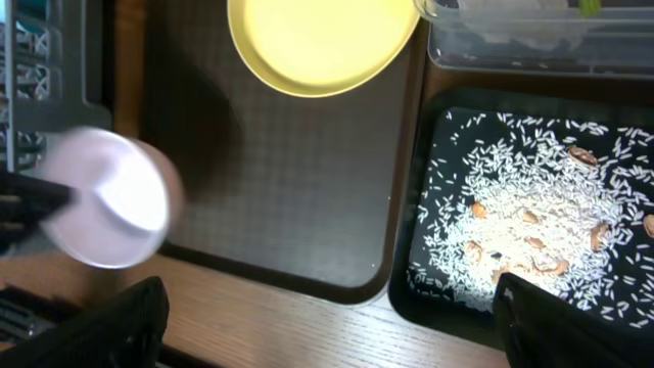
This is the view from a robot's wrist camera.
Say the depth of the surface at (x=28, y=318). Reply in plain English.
Somewhere near 0.452 m.
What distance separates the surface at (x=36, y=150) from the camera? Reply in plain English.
The depth is 0.342 m.
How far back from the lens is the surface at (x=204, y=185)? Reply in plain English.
That's 0.364 m.
